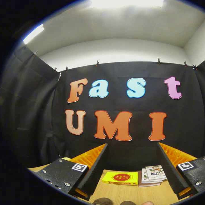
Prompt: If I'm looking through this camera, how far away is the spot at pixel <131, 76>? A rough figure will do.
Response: 0.97 m

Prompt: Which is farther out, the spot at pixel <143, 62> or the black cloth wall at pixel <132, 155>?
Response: the spot at pixel <143, 62>

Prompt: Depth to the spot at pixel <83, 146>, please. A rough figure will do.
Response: 0.90 m

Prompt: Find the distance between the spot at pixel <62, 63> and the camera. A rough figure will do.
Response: 2.14 m

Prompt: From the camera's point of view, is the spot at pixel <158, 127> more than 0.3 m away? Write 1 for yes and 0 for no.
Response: 1

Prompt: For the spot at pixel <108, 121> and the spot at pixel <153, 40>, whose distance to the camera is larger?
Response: the spot at pixel <153, 40>

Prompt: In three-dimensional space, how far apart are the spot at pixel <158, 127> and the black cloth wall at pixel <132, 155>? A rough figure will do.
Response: 0.38 m

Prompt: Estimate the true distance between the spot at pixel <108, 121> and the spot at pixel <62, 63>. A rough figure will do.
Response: 2.21 m

